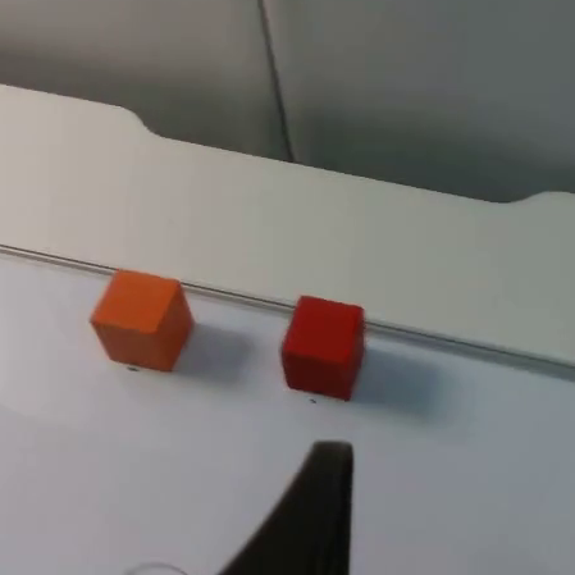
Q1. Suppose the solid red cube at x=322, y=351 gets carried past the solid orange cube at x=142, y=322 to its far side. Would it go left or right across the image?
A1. left

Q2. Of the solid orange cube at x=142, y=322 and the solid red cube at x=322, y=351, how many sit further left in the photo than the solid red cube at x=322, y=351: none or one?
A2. one

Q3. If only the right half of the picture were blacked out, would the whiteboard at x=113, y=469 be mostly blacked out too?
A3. no

